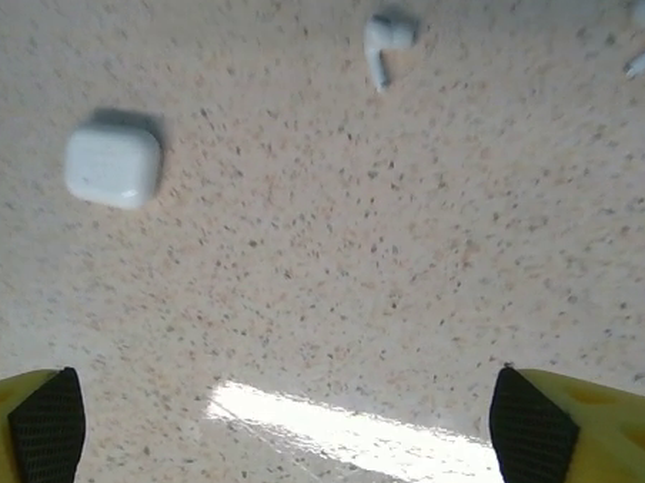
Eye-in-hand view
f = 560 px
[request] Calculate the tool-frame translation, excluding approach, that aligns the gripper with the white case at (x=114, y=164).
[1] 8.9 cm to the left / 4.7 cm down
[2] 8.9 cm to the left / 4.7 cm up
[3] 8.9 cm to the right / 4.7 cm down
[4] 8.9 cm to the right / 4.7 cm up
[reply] [1]
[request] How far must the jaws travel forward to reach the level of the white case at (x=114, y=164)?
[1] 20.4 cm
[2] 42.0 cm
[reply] [1]
